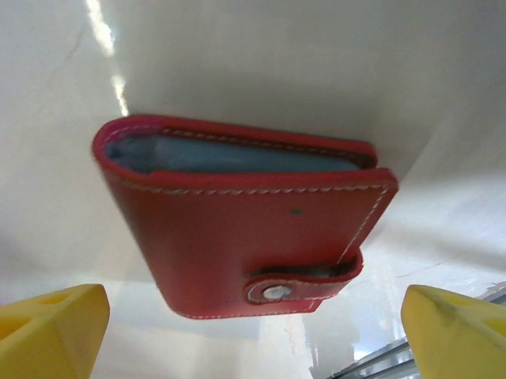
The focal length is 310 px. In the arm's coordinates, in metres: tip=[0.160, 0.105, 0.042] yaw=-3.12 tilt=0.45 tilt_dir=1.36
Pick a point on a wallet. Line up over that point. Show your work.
Wallet: at (250, 220)
Spot straight below the gripper: (259, 270)
Offset right in the image ≈ -0.003 m
Offset up in the image ≈ 0.027 m
Image right, in the arm's axes = (cos(yaw), sin(yaw)) = (cos(-3.12), sin(-3.12)) = (-1.000, -0.022)
Image up, in the arm's axes = (-sin(yaw), cos(yaw)) = (0.022, -1.000)
Move = offset right * image right + offset up * image up = -0.003 * (-1.000, -0.022) + 0.027 * (0.022, -1.000) = (0.004, -0.027) m
Target = tip + move = (0.160, 0.105) + (0.004, -0.027) = (0.164, 0.078) m
Length of the move = sqrt(0.004^2 + (-0.027)^2) = 0.027 m
Lined up before moving (within 0.02 m)? 0.027 >= 0.02, so no
